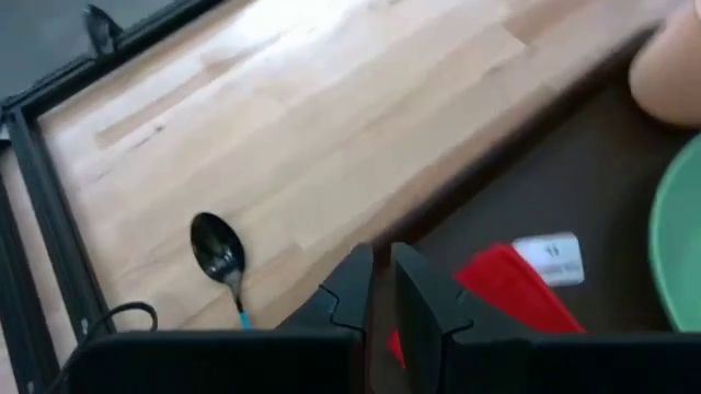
### Would a person facing the camera see the blue-handled spoon at [217, 247] to the right of the small white tag at [551, 253]?
yes

### If the arm on the image's right takes whichever of the two is further right, which does it take, the blue-handled spoon at [217, 247] or the small white tag at [551, 253]?
the small white tag

### Suppose another picture is butted against this photo's left edge. Is the red napkin at [497, 275] nearer that shared border than the opposite edge?
no

